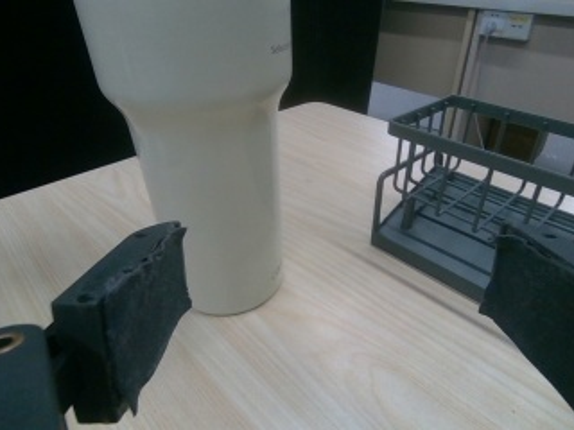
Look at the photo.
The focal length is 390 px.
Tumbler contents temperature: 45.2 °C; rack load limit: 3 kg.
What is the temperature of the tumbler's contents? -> 45.2 °C
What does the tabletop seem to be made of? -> It appears to be light-coloured wood or a wood-grain laminate.
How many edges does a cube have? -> A cube has 12 edges.
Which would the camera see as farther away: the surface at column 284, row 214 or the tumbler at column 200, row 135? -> The surface at column 284, row 214.
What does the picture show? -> It shows a robot gripper's view of a cream tumbler and a dark grey wire rack on a light wood-grain table.
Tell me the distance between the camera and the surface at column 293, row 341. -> Approximately 24.0 cm.
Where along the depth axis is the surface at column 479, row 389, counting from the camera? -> I'd say 20.8 cm.
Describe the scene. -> A tall cream-coloured tumbler stands on a light wood-grain table, with a dark grey wire rack to its right. Two dark gripper fingers reach in from the lower left and right edges. Behind the table there is a black area on the left and a wall with a power outlet at the upper right.
